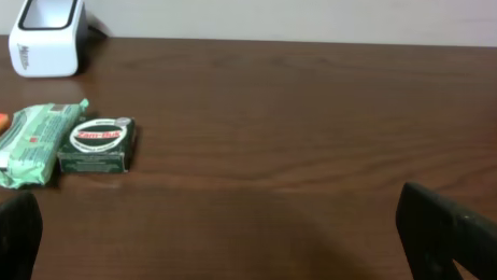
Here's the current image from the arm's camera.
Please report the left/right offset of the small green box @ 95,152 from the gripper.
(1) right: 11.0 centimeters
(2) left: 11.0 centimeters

(2)

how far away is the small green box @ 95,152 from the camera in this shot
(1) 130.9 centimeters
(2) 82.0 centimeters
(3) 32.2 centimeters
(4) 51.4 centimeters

(3)

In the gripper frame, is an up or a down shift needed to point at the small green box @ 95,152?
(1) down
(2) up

(1)

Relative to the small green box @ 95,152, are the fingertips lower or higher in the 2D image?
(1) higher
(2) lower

(2)

